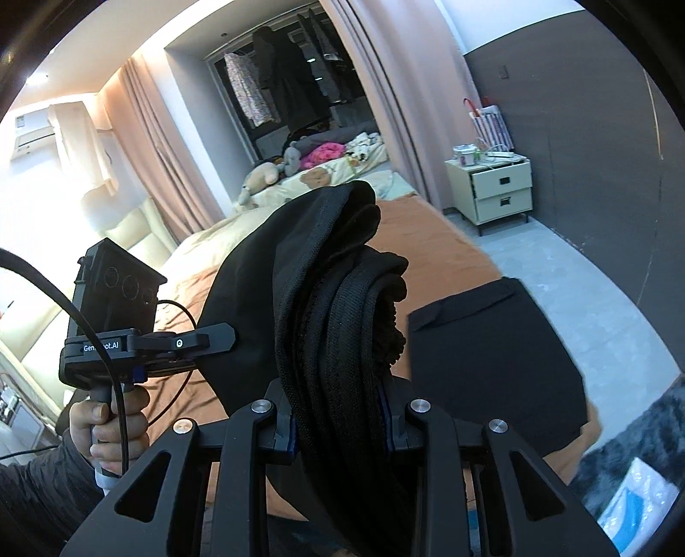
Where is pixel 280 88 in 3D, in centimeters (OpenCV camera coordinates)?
(-43.6, -147.4, 160.1)

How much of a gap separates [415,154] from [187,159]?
5.471 feet

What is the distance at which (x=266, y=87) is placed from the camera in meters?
1.59

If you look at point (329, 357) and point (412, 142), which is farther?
point (412, 142)

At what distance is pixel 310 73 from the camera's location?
1612mm

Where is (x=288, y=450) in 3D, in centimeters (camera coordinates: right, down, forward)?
(-1.4, 4.6, 6.6)

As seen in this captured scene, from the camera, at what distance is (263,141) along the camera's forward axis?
2.36 m

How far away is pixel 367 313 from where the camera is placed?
8.7 cm

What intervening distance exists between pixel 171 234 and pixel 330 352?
2.47 metres

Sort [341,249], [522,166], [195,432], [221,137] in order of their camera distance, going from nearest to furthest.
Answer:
1. [195,432]
2. [341,249]
3. [522,166]
4. [221,137]

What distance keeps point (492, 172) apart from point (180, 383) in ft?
5.39

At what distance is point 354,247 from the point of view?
101 millimetres

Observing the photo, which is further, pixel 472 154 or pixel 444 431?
pixel 472 154

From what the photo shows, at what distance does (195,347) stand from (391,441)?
0.421 ft

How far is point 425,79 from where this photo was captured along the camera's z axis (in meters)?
1.26

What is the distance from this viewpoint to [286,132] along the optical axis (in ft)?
7.50

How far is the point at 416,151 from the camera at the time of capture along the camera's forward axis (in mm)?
1525

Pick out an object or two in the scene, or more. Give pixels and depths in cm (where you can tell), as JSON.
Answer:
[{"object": "cream nightstand", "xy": [492, 189], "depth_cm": 127.4}, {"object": "pants", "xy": [334, 300], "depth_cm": 8.8}, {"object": "grey rug", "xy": [633, 436]}]
